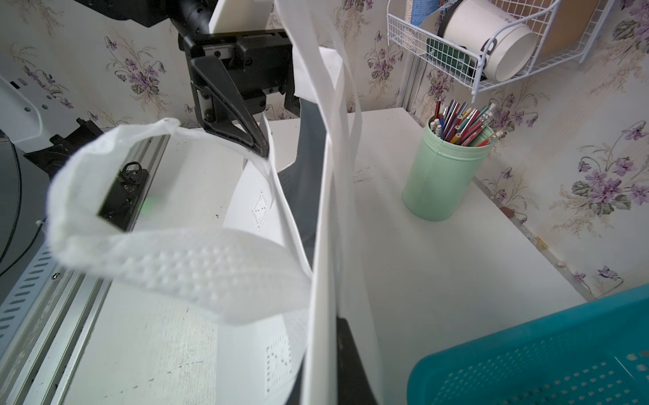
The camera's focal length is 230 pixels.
The side-to-side move that centers the gripper on the pencil cup at x=447, y=163 is 185 mm to the right.
The pencil cup at x=447, y=163 has a depth from the camera of 356 mm.
Measured from the fingertips, the teal basket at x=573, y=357 is 386 mm away.
